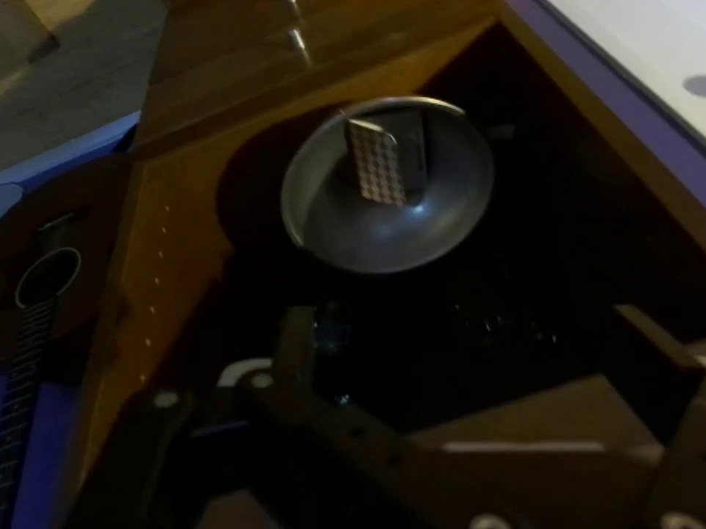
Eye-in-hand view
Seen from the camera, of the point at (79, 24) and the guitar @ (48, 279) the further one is the point at (79, 24).
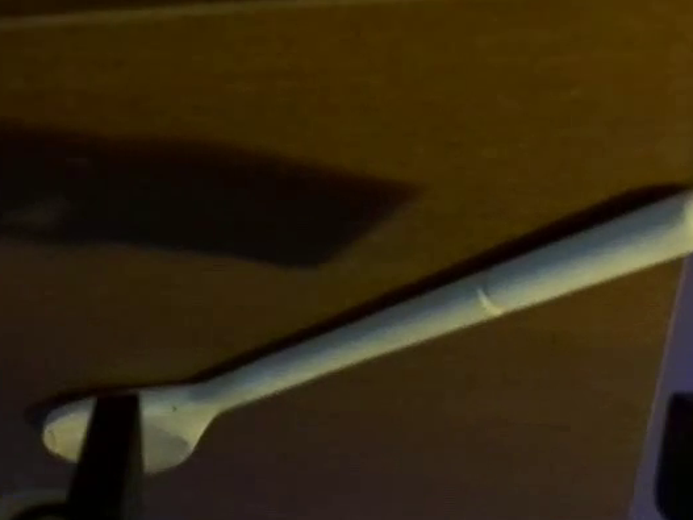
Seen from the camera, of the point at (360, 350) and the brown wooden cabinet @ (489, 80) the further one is the point at (360, 350).
